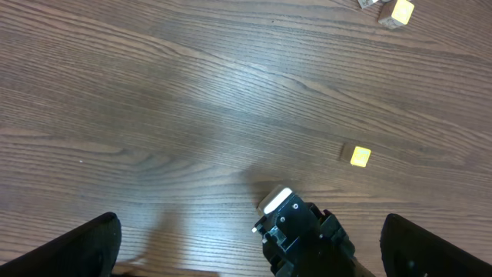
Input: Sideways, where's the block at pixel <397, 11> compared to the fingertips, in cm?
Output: right 22.1
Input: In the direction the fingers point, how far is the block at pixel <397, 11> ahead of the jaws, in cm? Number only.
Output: 34.0
